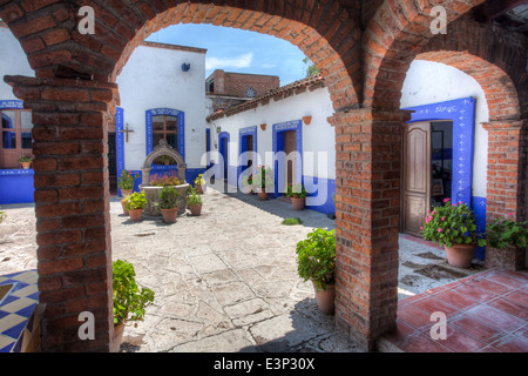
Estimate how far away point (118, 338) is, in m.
2.700
